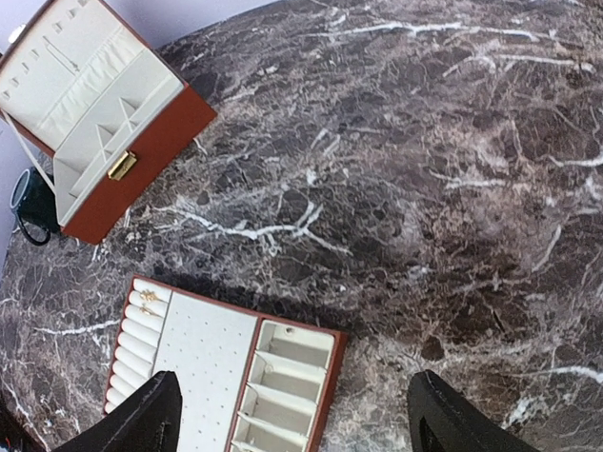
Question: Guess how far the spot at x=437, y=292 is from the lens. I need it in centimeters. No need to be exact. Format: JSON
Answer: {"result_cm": 21}

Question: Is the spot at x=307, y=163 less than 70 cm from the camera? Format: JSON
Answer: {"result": true}

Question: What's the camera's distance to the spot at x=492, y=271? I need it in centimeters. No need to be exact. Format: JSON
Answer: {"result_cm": 20}

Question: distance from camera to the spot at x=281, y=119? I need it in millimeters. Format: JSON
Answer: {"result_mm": 316}

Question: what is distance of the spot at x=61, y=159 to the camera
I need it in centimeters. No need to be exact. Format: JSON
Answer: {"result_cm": 41}

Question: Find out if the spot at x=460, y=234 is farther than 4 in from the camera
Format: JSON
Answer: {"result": true}

